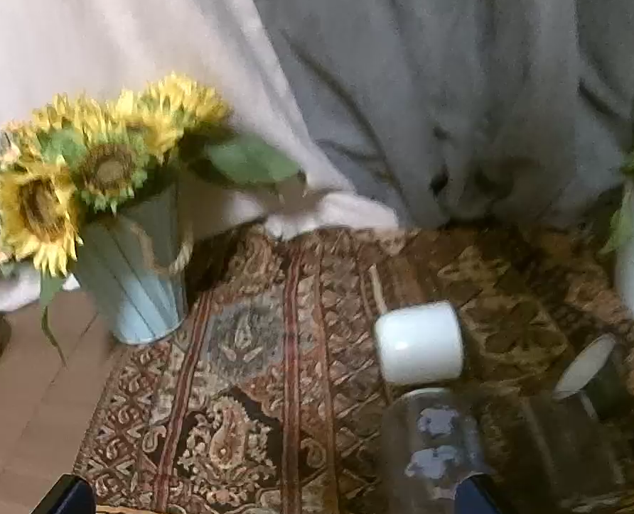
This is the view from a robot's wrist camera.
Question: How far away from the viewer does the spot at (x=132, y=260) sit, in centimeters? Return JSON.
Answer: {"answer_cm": 39.2}

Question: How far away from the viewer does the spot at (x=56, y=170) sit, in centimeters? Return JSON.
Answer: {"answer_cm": 28.1}

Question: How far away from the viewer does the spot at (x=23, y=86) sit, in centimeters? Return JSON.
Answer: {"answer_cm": 41.1}

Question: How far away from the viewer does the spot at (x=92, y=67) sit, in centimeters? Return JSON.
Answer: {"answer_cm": 42.4}

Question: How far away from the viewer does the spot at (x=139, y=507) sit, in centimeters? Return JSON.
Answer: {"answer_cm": 27.2}

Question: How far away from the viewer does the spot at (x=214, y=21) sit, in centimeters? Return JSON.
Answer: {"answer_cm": 40.9}

